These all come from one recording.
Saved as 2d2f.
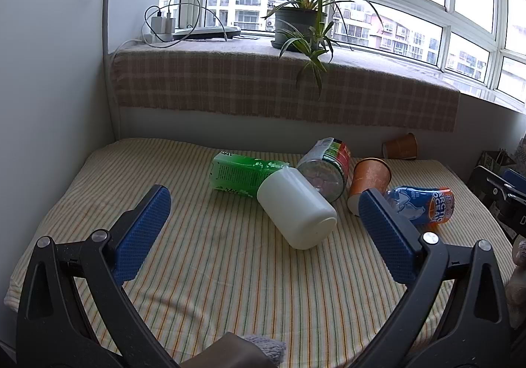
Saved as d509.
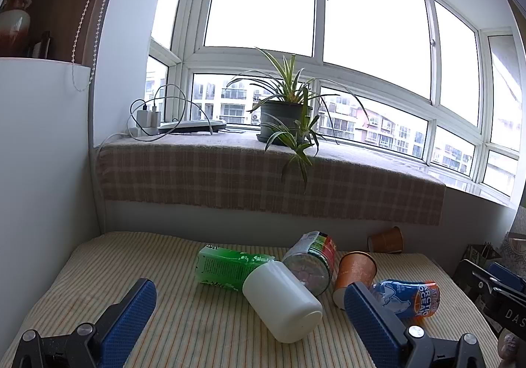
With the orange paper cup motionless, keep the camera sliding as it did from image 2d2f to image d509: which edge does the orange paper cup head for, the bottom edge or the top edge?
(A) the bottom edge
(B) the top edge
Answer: (A)
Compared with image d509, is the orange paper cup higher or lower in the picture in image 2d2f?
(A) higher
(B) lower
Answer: (A)
